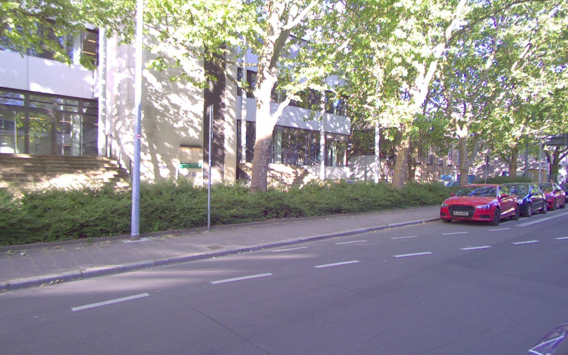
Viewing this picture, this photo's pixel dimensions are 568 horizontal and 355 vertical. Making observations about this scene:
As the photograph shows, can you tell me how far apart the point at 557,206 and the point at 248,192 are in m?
17.6

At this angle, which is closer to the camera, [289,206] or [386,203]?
[289,206]

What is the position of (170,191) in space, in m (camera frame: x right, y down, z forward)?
(-3.25, 0.39, 9.88)

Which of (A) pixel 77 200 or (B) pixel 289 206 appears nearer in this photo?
(A) pixel 77 200

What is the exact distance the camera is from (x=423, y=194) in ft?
58.7

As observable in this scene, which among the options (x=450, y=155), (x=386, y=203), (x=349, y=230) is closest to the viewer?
(x=349, y=230)

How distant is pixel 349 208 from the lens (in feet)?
45.5

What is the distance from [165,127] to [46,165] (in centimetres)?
540

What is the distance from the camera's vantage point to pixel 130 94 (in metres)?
16.0

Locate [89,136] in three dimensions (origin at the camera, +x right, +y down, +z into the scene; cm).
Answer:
(-1186, -240, 2061)

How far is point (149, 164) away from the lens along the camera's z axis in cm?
1626

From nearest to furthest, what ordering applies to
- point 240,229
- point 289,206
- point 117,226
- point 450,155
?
point 117,226, point 240,229, point 289,206, point 450,155

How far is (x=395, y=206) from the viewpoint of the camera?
16.1 metres

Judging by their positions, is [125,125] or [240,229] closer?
[240,229]

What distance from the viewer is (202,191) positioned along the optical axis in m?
10.8

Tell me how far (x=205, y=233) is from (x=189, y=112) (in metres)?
10.5

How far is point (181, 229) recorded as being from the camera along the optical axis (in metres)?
8.75

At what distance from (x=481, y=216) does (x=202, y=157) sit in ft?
41.3

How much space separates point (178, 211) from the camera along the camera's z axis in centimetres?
899

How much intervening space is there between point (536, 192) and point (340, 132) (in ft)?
63.7

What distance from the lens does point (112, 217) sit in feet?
25.6

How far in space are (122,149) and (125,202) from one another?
8.59 metres

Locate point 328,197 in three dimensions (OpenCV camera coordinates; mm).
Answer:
(1675, 724, 13545)
